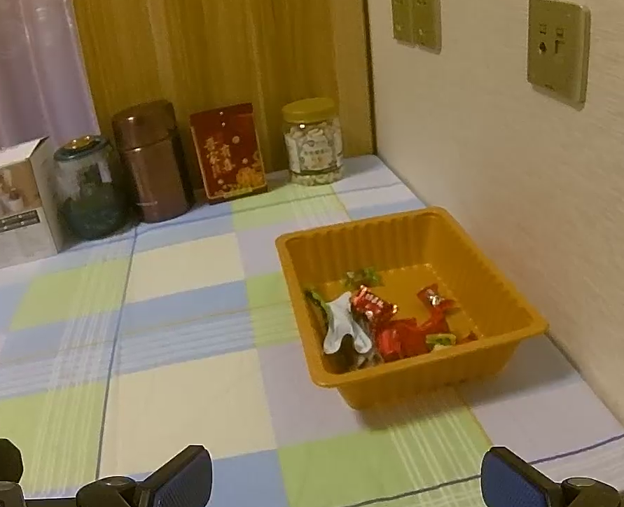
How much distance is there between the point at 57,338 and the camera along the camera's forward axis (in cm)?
62.8

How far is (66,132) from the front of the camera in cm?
165.8

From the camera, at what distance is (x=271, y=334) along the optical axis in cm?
58.0

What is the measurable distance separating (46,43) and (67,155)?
3.261ft

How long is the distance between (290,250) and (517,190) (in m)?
0.270

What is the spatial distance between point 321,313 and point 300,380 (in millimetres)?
85

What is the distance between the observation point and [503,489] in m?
0.104

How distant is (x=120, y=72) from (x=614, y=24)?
78.8 centimetres

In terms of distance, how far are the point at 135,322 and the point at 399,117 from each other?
532mm

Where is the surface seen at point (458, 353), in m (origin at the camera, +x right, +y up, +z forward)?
(0.120, -0.081, 0.413)

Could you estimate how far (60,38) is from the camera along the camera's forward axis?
1489 millimetres

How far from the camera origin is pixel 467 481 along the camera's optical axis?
37.4 cm

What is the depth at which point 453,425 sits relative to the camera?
0.429m

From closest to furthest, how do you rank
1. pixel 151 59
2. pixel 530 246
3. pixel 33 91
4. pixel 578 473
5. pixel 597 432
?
pixel 578 473 → pixel 597 432 → pixel 530 246 → pixel 151 59 → pixel 33 91

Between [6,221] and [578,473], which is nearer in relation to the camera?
[578,473]

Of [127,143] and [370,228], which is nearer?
[370,228]

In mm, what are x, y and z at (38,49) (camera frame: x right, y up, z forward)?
(-920, 716, 1507)

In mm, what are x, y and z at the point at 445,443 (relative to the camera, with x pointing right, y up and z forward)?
(113, -159, 412)

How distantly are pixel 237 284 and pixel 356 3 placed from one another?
1.858ft

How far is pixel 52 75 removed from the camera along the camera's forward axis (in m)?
1.559

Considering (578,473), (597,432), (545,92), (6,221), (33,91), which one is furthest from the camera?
(33,91)

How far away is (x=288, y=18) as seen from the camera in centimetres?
87.7

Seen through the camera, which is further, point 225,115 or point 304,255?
point 225,115
